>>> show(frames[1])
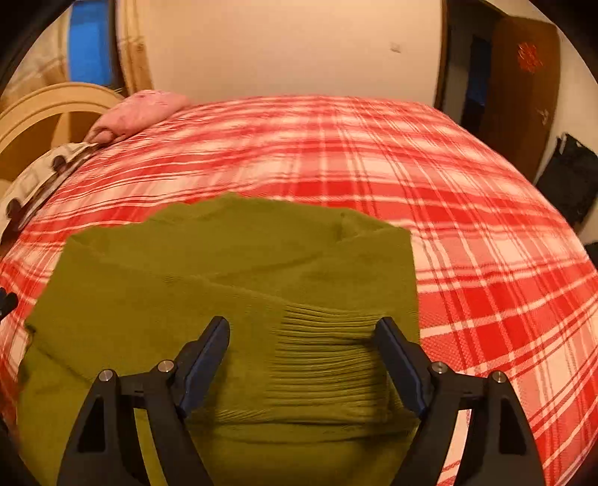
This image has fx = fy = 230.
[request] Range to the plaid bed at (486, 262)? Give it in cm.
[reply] 19.2
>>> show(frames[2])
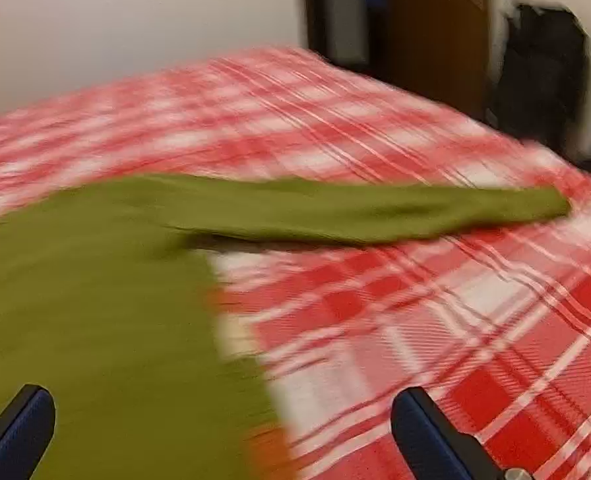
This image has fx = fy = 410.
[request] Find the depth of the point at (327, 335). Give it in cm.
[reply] 26.4
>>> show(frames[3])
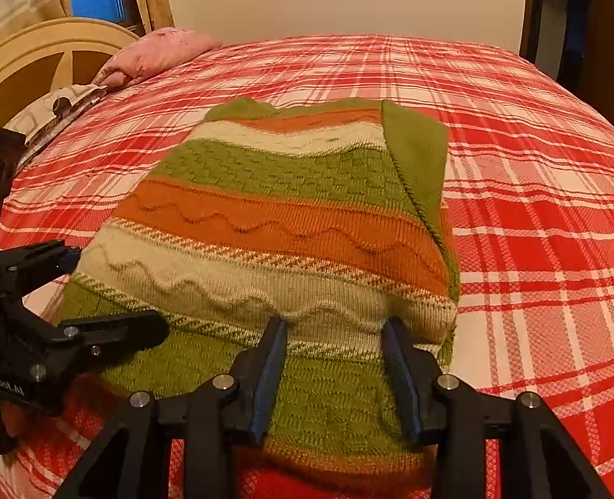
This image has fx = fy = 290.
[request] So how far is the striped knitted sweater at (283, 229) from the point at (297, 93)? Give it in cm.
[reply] 32.0
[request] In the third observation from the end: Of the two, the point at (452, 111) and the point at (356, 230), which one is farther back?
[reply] point at (452, 111)
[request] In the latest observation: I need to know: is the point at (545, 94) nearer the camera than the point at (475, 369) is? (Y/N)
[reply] N
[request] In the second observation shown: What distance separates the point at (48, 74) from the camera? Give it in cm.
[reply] 176.7
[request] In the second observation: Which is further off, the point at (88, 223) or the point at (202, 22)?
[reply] point at (202, 22)
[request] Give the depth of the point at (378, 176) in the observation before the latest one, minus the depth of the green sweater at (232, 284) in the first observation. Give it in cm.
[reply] 31.1
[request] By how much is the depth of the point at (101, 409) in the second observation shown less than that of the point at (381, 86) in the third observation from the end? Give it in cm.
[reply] 126.4
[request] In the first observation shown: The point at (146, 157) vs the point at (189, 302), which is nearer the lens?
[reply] point at (189, 302)
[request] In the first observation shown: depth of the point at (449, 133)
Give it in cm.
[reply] 52.3
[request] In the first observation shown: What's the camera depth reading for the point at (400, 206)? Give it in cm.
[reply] 25.0
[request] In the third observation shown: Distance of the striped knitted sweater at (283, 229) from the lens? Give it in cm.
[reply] 13.6
